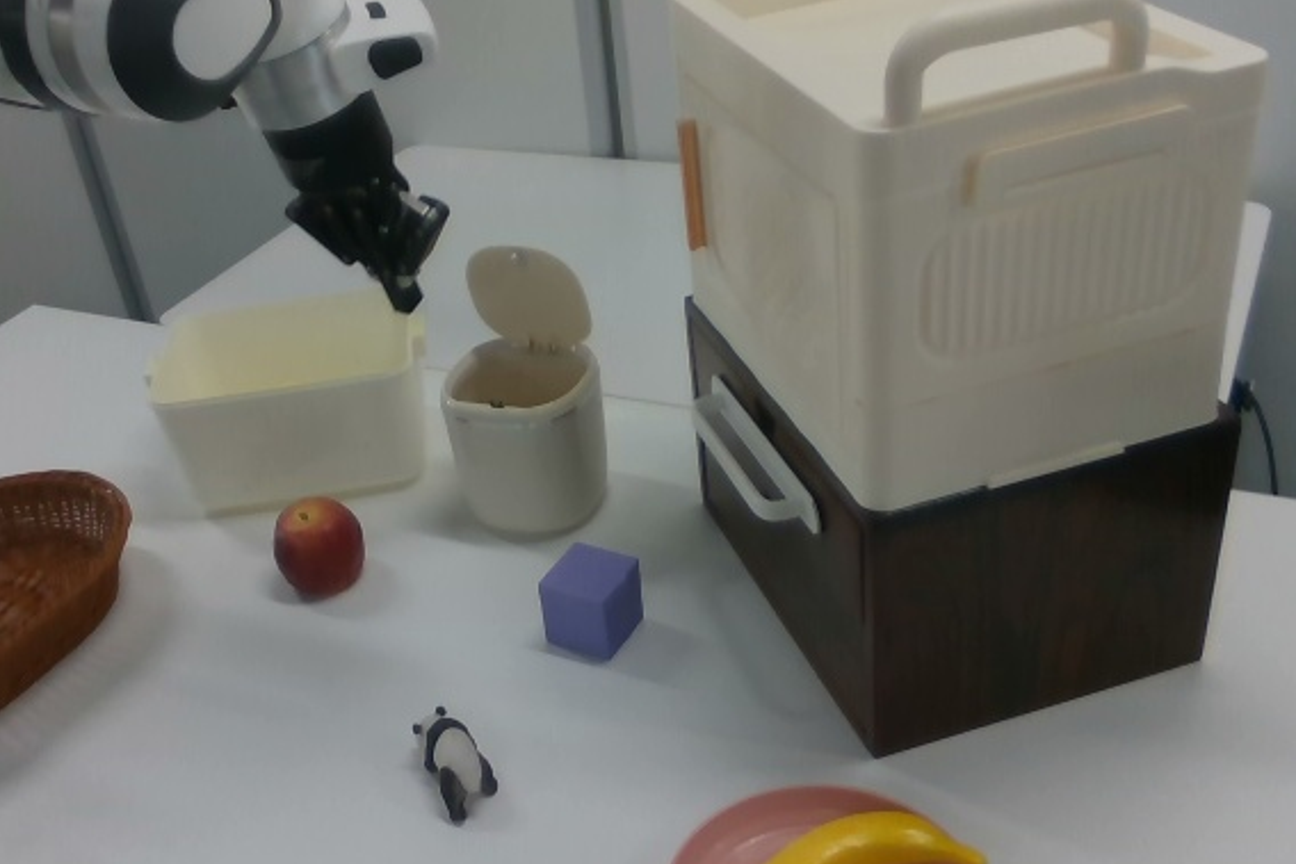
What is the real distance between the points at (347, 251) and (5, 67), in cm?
26.6
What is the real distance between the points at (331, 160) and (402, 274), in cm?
11.7
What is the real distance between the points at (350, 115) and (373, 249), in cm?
10.7
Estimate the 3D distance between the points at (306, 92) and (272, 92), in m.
0.020
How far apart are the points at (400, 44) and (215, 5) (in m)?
0.136
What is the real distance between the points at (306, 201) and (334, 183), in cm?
8.3
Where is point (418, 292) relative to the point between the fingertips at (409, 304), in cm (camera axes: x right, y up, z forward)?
0.8, 0.7, -1.3
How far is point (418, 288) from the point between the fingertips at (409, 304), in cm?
2.1
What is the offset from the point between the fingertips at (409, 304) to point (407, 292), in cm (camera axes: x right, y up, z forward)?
0.1, 0.5, -2.2
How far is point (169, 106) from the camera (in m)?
0.733
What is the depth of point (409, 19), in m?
0.833
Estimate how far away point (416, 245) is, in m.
0.915
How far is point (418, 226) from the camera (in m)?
0.899
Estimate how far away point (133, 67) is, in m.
0.709
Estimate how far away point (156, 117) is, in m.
0.739
